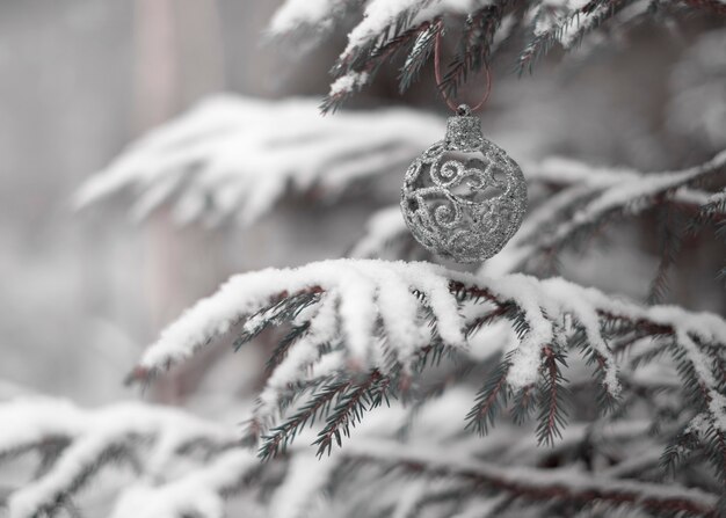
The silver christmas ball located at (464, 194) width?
roughly 0.058m
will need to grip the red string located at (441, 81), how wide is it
roughly 0.025m
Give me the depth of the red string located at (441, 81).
roughly 0.480m
